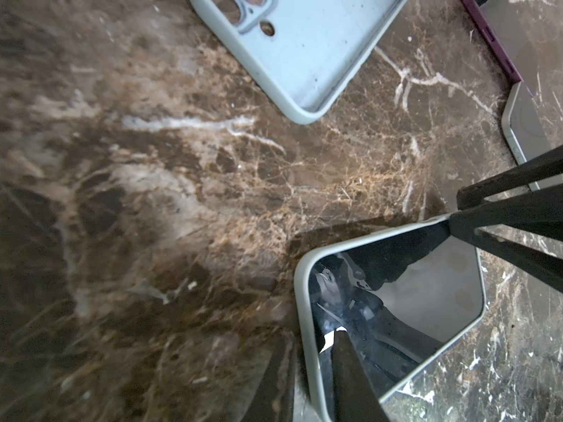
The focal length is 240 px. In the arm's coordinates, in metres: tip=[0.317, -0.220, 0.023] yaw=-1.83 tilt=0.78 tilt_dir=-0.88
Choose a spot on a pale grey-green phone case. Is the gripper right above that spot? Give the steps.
Pale grey-green phone case: at (303, 292)
Where the gripper would land: (306, 344)
Error right in the picture ≈ -0.002 m
Error up in the picture ≈ 0.019 m
Picture right, in the arm's axes = (cos(yaw), sin(yaw)) = (cos(-1.83), sin(-1.83)) = (-0.256, -0.967)
Picture up, in the arm's axes = (-sin(yaw), cos(yaw)) = (0.967, -0.256)
Move = error right · picture right + error up · picture up = -0.002 · (-0.256, -0.967) + 0.019 · (0.967, -0.256) = (0.019, -0.003) m
Target = tip + move = (0.317, -0.220) + (0.019, -0.003) = (0.336, -0.223) m
Length of the move = √(0.019² + (-0.003)²) = 0.019 m
Lined up (within 0.02 m)? 0.019 < 0.02, so yes
